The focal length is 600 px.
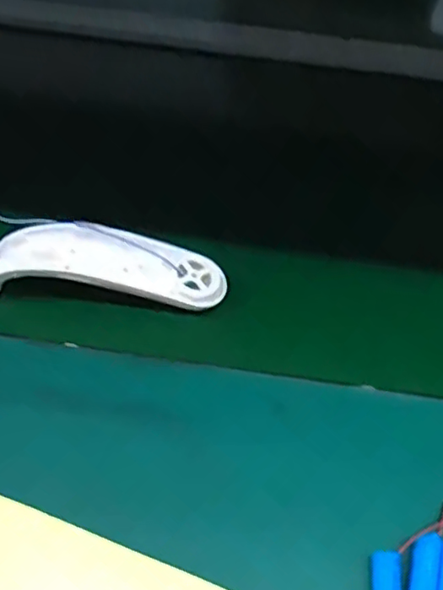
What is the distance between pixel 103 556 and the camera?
64.5 cm

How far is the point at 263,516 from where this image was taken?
0.42m

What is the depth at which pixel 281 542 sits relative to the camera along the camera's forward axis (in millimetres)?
413

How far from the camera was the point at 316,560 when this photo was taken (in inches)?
16.03

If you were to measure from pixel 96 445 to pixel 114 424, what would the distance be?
20mm

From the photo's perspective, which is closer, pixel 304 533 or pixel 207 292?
pixel 304 533

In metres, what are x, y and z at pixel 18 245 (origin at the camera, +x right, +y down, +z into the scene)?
(-0.164, -0.032, 0.537)

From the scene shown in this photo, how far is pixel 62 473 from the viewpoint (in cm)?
41.6

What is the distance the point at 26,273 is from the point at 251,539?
0.27m

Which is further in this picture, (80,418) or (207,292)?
(207,292)

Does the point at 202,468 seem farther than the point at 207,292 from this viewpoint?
No

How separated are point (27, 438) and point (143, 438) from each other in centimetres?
8.2

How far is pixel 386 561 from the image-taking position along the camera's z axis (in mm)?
356

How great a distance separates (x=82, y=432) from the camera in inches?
17.24

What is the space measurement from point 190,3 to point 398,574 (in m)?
1.75

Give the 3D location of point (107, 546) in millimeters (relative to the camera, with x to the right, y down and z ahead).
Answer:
(-131, 288, 647)

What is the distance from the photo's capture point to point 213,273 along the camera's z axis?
51.9cm

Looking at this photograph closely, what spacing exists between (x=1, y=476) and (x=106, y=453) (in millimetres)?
73

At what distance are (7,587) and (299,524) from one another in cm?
36.3

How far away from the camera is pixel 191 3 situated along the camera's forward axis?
72.17 inches

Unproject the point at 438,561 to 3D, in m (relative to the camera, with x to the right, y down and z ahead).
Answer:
(0.142, 0.174, 0.350)
